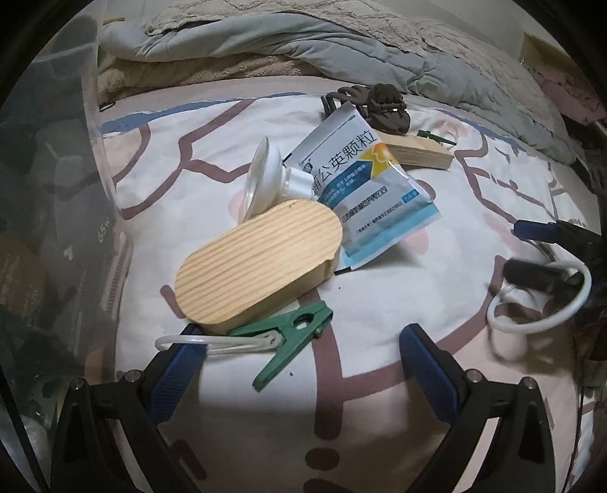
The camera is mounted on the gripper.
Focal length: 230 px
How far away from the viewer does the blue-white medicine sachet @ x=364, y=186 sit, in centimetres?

12.0 cm

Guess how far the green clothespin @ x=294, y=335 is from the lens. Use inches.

4.1 in

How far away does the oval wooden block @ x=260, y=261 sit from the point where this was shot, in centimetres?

10.7 cm

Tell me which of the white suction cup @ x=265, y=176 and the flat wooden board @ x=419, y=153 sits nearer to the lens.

the white suction cup

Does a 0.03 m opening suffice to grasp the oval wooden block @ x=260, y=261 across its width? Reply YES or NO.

NO

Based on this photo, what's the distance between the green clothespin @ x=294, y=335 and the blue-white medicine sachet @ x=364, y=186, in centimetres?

8.6 cm

